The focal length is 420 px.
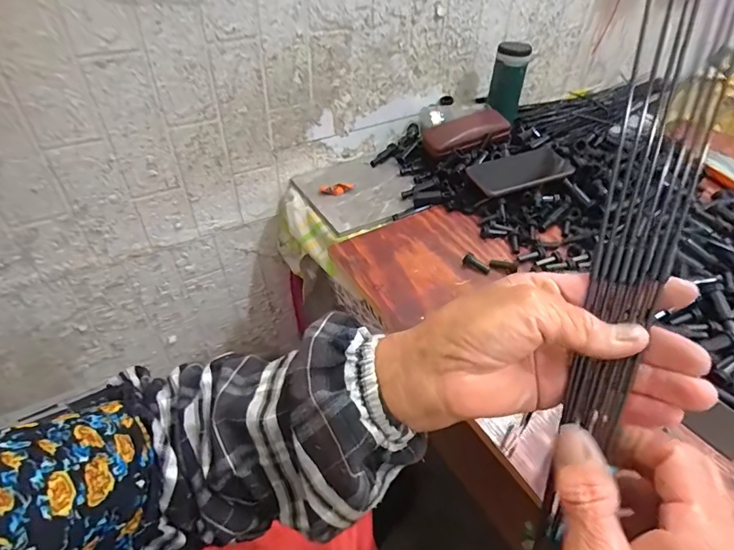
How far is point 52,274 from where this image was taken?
2.207 ft

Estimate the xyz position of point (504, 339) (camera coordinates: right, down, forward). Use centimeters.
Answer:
(6.7, 3.1, 20.5)

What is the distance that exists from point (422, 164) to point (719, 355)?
20.68 inches

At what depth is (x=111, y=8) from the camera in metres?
0.53

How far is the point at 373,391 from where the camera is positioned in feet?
0.76

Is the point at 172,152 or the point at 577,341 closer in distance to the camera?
the point at 577,341

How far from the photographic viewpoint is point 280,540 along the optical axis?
1.609ft

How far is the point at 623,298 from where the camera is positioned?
22.8cm

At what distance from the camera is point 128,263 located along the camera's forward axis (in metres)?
0.73

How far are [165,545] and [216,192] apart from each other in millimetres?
573

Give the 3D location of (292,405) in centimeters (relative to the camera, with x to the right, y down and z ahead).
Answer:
(-4.1, 7.2, 23.6)

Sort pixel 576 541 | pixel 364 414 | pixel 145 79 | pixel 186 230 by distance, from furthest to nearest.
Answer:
pixel 186 230 > pixel 145 79 > pixel 364 414 > pixel 576 541

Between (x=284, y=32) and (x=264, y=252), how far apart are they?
1.322ft

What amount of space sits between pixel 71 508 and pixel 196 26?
1.954 ft

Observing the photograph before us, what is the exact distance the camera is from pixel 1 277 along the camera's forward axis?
0.64 meters

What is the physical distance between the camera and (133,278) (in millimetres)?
754

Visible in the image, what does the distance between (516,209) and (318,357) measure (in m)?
0.53

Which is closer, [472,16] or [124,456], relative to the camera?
[124,456]

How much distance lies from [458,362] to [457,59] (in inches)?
31.68

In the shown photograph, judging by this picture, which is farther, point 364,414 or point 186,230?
point 186,230

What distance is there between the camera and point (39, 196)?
597mm

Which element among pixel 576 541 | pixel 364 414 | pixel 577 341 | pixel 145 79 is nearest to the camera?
pixel 576 541

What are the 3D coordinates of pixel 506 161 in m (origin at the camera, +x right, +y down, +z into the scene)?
(0.237, -0.193, 0.720)
